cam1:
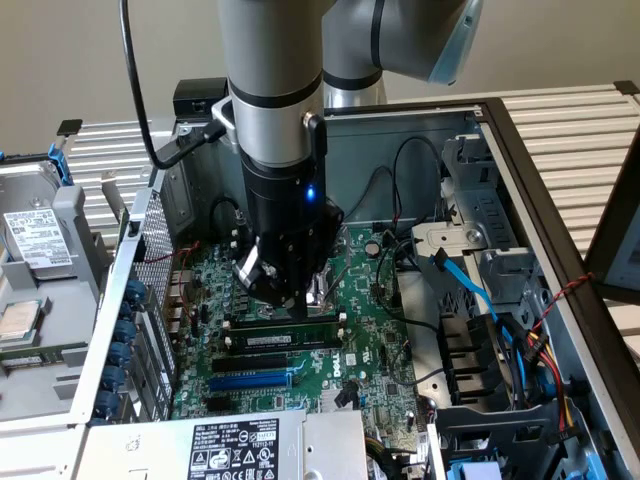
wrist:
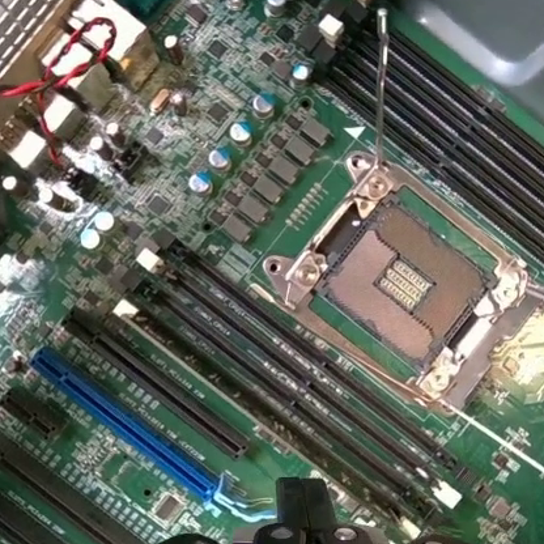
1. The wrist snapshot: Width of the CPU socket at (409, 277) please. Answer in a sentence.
Edge to edge, the CPU socket at (409, 277) spans 5.7 cm.
